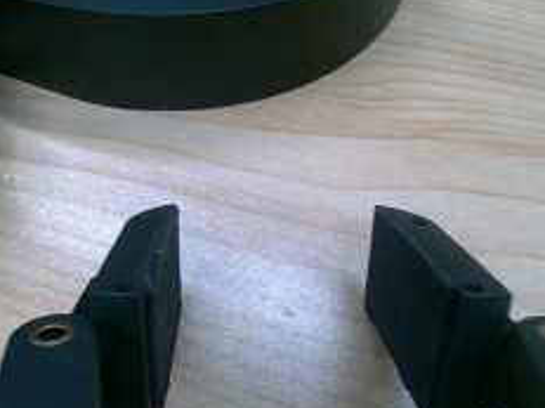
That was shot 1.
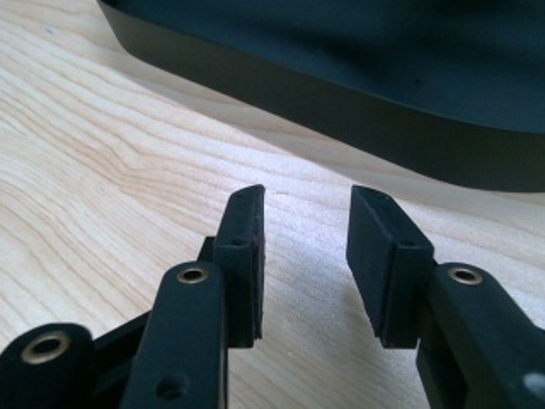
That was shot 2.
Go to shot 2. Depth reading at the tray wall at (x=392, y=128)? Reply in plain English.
Along the camera's viewing axis, the tray wall at (x=392, y=128) is 12.5 cm out.
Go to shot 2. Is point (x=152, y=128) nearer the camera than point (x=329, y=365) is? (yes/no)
no
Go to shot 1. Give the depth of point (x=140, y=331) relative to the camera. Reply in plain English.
In camera coordinates, point (x=140, y=331) has a depth of 6.7 cm.
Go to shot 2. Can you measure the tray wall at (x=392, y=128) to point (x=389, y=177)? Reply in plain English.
The tray wall at (x=392, y=128) and point (x=389, y=177) sit about 2.0 cm from each other.
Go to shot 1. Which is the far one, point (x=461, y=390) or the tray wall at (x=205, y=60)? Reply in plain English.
From the camera's viewpoint, the farther of point (x=461, y=390) and the tray wall at (x=205, y=60) is the tray wall at (x=205, y=60).
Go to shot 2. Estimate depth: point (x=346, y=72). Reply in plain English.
Point (x=346, y=72) sits 16.7 cm from the camera.
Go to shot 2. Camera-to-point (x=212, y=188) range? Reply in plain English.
In camera coordinates, point (x=212, y=188) has a depth of 14.6 cm.
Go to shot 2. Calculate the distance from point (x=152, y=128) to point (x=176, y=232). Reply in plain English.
From point (x=152, y=128) to point (x=176, y=232) it is 5.8 cm.
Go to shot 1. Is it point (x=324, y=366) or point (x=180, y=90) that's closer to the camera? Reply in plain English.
Between point (x=180, y=90) and point (x=324, y=366), the nearer to the camera turns out to be point (x=324, y=366).
